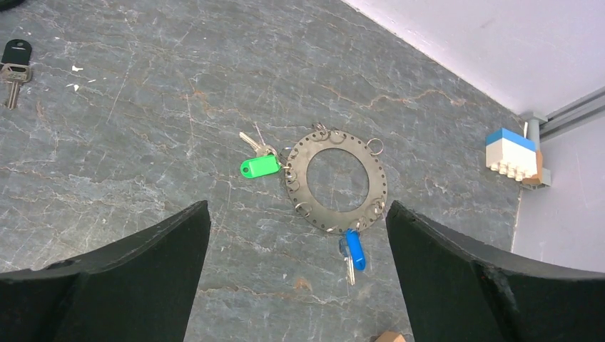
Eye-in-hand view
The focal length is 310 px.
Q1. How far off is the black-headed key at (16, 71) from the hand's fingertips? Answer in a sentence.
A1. The distance from the fingertips to the black-headed key at (16, 71) is 0.371 m.

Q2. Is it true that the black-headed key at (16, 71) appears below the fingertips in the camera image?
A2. No.

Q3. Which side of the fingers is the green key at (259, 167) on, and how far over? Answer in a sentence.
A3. The arm's lateral step to align the jaws with the green key at (259, 167) is 0.048 m to the left.

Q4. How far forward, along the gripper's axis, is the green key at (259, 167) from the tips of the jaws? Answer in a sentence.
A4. Projected onto the approach axis, the distance from the fingertips to the green key at (259, 167) comes to 0.153 m.

